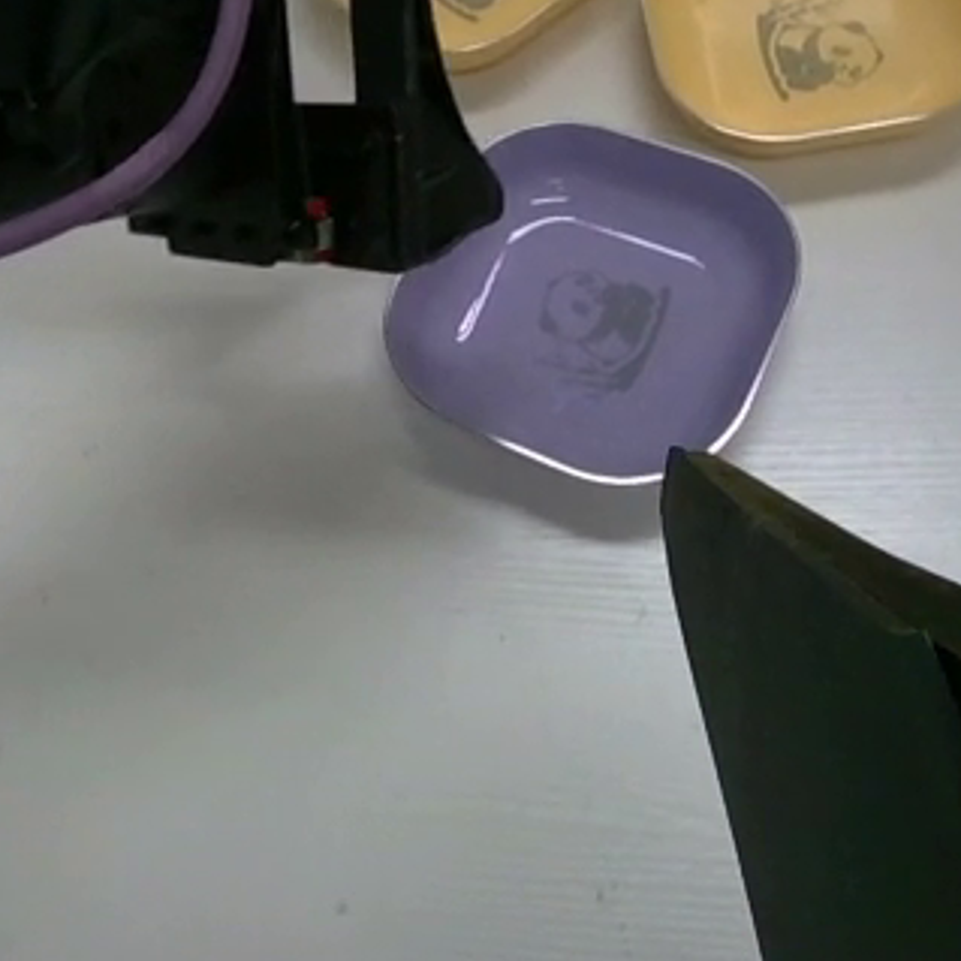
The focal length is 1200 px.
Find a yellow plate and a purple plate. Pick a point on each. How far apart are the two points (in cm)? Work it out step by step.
Yellow plate: pixel (826, 7), depth ≈ 53.2 cm
Purple plate: pixel (591, 335), depth ≈ 48.3 cm
Difference in the image plane ≈ 18.7 cm
Depth difference = 53.2 - 48.3 = 4.9 cm
Distance = sqrt(difference in the image plane^2 + depth difference^2) = sqrt(18.7^2 + 4.9^2) = 19.3 cm
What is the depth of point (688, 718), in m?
0.41
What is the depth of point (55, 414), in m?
0.52
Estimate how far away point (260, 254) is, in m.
0.36
